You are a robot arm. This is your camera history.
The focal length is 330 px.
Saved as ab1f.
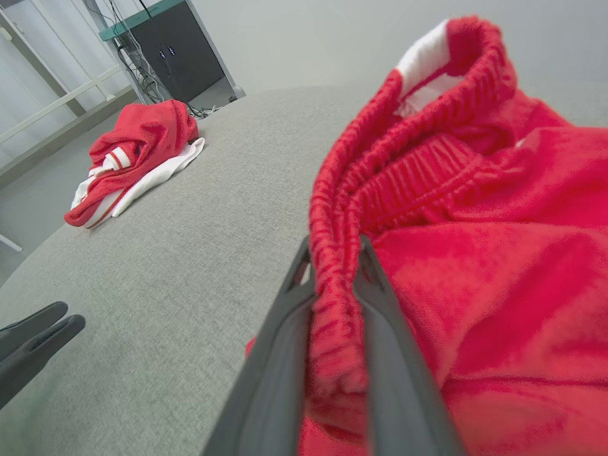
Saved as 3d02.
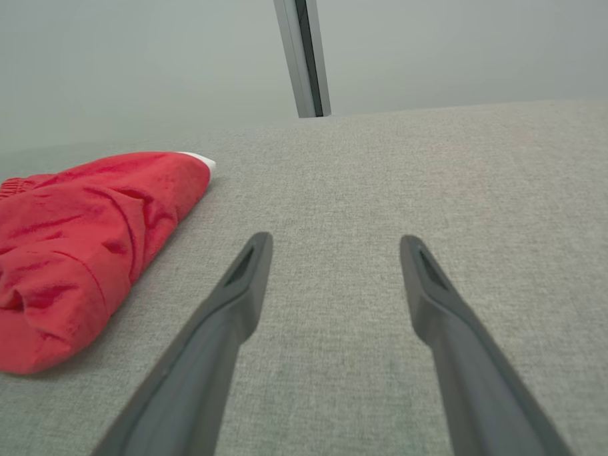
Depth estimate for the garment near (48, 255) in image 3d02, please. 6.9 in
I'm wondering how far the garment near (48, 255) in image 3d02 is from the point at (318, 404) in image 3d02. 6.0 in
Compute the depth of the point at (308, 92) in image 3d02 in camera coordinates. 25.9 in
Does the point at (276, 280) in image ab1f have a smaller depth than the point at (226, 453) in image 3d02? no
